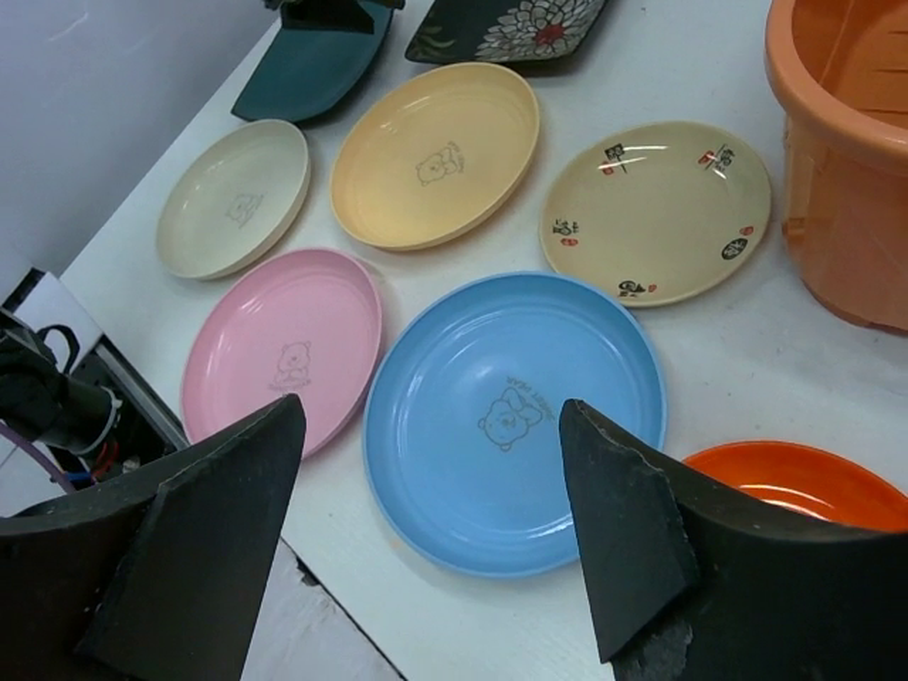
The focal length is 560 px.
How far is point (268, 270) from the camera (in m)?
0.506
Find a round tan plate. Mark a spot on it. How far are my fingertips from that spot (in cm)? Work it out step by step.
Where the fingertips would meet: pixel (430, 411), depth ≈ 14.9 cm
Round tan plate: pixel (657, 212), depth ≈ 38.8 cm
Forward = object depth - fingertip depth = 38.8 - 14.9 = 23.9 cm
Right of the fingertips ≈ 14.9 cm
Down from the fingertips ≈ -11.3 cm
Straight-line distance = sqrt(forward^2 + right^2 + down^2) = sqrt(23.9^2 + 14.9^2 + (-11.3)^2) = 30.3 cm
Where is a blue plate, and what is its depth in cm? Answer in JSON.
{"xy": [471, 389], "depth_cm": 39.0}
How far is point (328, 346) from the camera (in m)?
0.459
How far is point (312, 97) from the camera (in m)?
0.609
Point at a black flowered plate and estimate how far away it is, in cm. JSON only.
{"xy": [502, 31], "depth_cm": 52.8}
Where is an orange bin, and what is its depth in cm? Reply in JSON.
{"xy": [837, 53], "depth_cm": 31.1}
